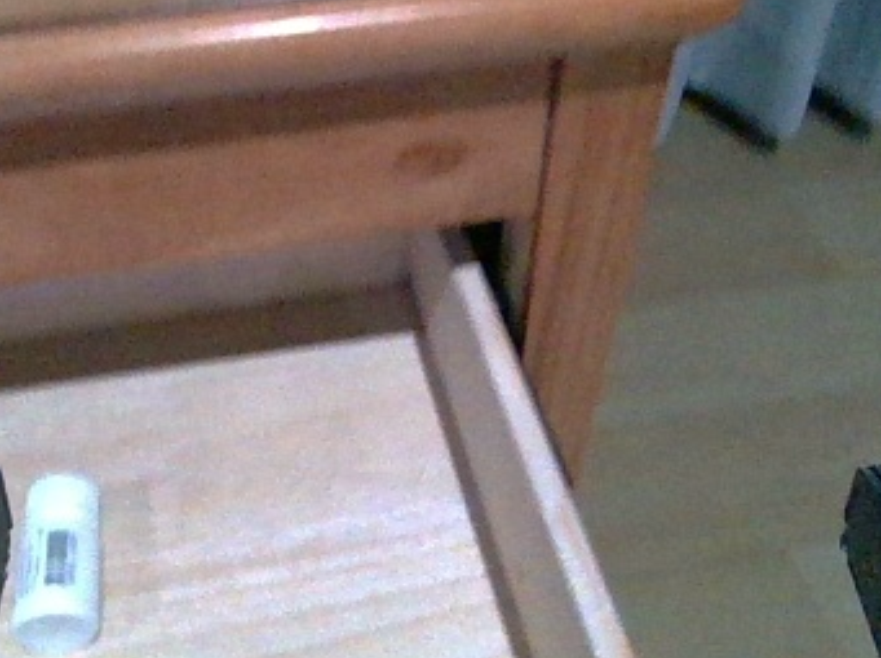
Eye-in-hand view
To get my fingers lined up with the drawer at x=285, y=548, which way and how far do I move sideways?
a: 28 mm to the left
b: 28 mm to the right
a
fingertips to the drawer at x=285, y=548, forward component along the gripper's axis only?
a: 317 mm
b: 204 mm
b
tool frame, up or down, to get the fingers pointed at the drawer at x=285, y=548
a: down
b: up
a
